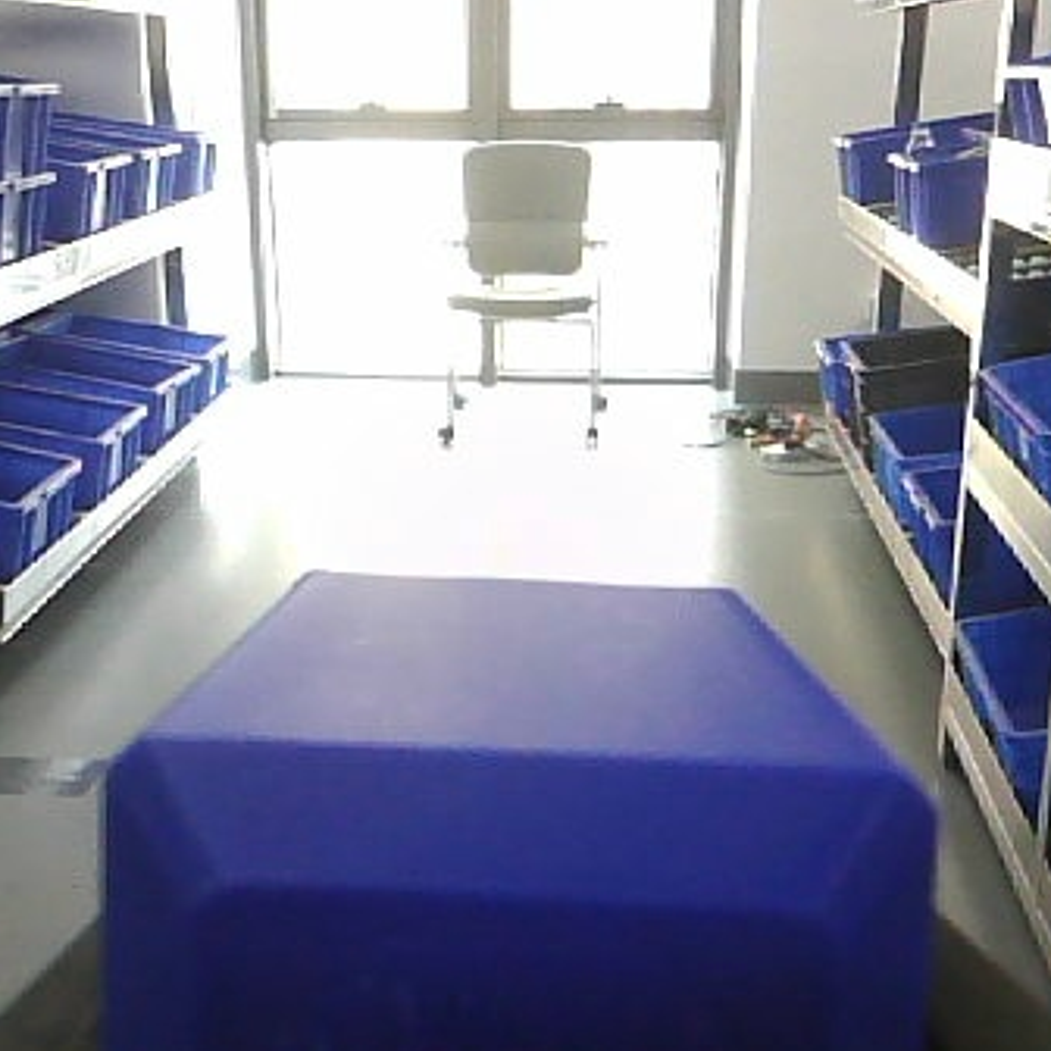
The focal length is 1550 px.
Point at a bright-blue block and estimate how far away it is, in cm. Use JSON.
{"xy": [542, 830], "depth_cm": 7.8}
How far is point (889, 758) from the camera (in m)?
0.08
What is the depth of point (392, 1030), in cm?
7.7
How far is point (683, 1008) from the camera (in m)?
0.08
